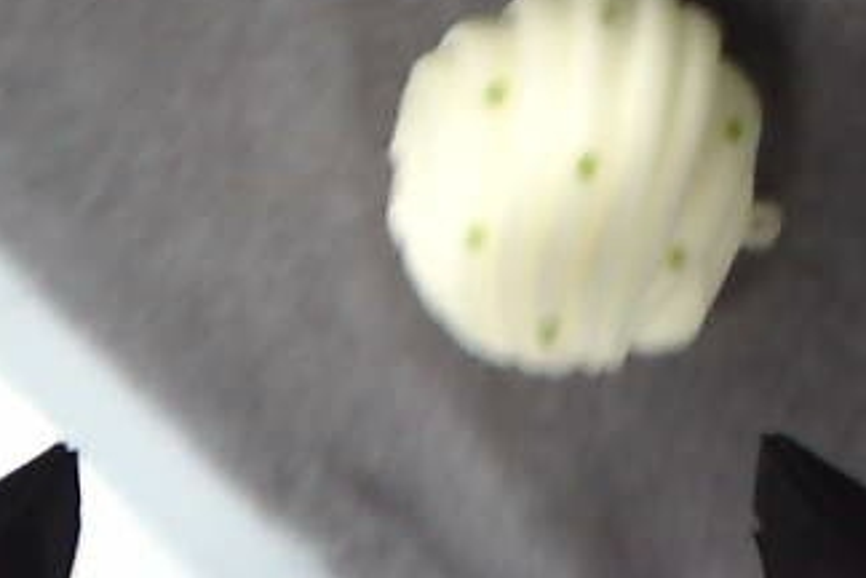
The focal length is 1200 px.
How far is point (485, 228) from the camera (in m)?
0.17
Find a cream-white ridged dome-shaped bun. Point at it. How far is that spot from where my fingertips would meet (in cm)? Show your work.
Where the fingertips would meet: at (426, 481), depth: about 12.3 cm
Cream-white ridged dome-shaped bun: at (575, 129), depth: about 16.9 cm
Ahead = object depth - fingertip depth = 16.9 - 12.3 = 4.6 cm
Right of the fingertips: about 2.1 cm
Down from the fingertips: about -3.8 cm
Straight-line distance = sqrt(ahead^2 + right^2 + down^2) = sqrt(4.6^2 + 2.1^2 + (-3.8)^2) = 6.3 cm
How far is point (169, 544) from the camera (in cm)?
21.9
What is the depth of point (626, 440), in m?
0.20
